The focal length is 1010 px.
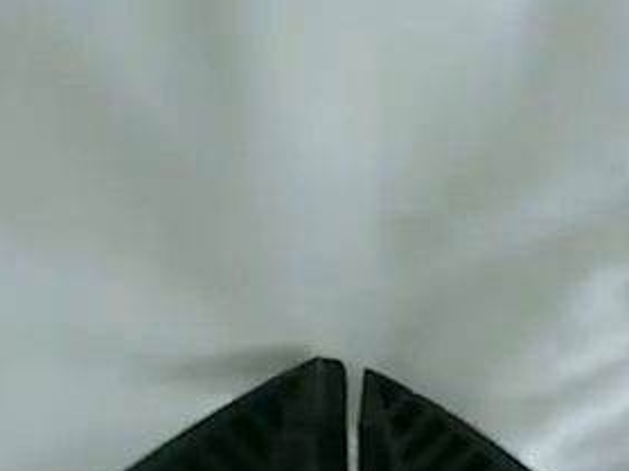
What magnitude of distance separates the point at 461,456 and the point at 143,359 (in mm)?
44

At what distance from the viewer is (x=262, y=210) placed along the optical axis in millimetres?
126

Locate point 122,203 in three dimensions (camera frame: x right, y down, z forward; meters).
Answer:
(-0.023, -0.004, 0.127)

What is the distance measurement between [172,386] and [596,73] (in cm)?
6.6

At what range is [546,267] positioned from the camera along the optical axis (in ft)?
0.412

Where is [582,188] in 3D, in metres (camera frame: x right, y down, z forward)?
(0.033, -0.006, 0.123)

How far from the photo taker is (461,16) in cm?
11.8

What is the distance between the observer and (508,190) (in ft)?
0.404

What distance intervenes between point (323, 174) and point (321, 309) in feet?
0.057

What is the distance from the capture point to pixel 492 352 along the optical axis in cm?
12.9

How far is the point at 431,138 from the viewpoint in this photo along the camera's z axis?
0.401ft

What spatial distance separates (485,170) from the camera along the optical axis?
0.403ft

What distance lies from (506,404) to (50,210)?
0.062 m

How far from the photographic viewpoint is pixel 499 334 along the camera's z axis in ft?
0.420

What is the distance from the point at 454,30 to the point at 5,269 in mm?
62

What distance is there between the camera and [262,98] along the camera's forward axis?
0.401ft

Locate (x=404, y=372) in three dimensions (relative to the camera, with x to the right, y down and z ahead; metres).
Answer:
(0.012, 0.018, 0.130)
